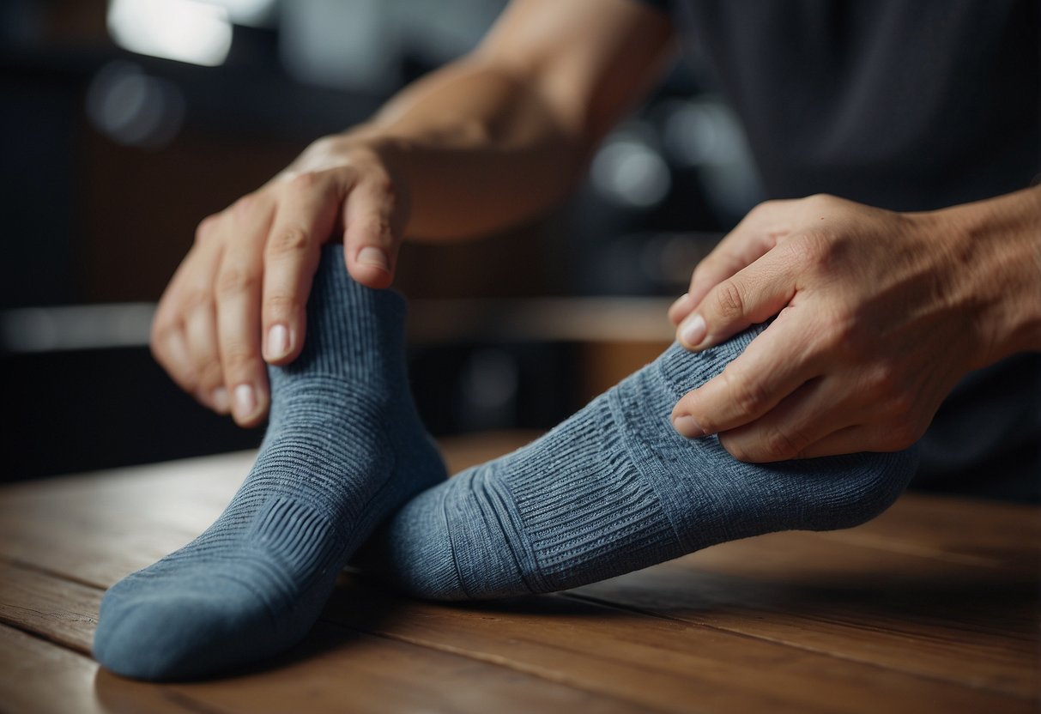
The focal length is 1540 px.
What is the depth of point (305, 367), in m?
0.766
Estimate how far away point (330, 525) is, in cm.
69.0
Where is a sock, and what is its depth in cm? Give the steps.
Location: (620, 497)
Opposite edges: (370, 547), (910, 455)
Size in pixels = √((910 − 370)² + (547 − 455)²) = 548 px
Real size ≈ 25.0 cm
Distance = focal length × real size / size in pixels = 1540 × 25.0 / 548 = 70.3 cm
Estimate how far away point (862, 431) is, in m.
0.680
